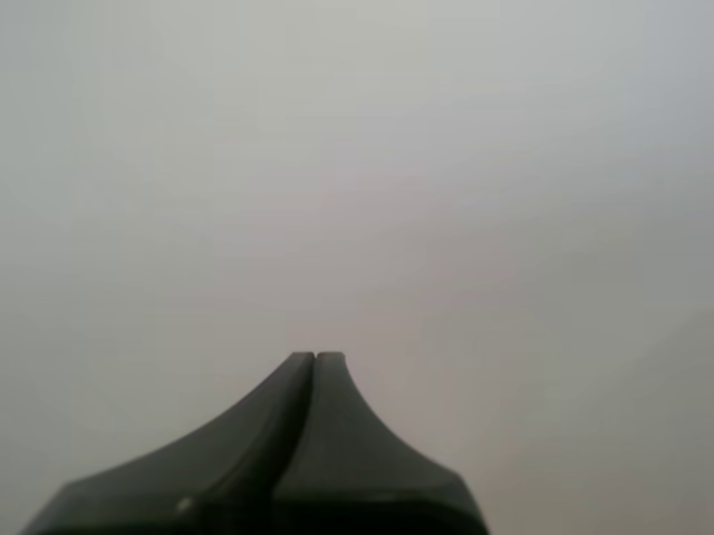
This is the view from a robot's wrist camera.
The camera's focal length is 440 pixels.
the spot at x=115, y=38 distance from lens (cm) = 36.3
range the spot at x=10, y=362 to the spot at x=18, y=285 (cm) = 7.1
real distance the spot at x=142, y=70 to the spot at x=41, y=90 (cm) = 9.1
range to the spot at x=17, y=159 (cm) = 37.3
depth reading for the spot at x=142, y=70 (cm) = 36.3
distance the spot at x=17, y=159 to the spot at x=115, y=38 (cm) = 13.6
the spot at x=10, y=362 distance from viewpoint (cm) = 38.8
